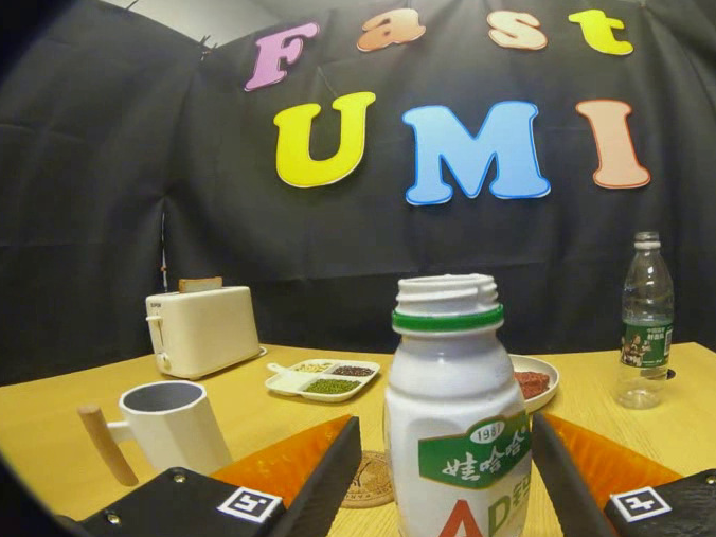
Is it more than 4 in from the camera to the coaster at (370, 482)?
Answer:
yes
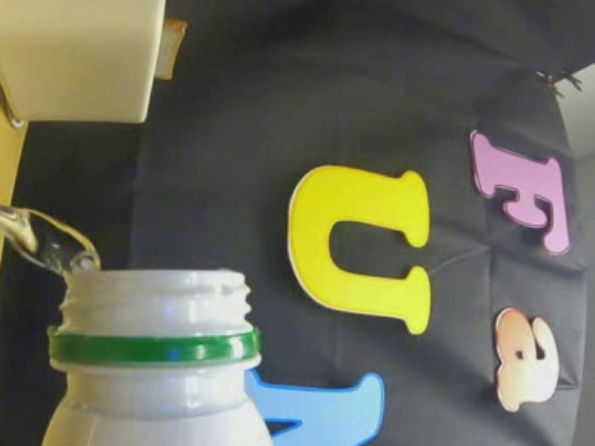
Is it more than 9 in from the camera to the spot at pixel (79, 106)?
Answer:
yes
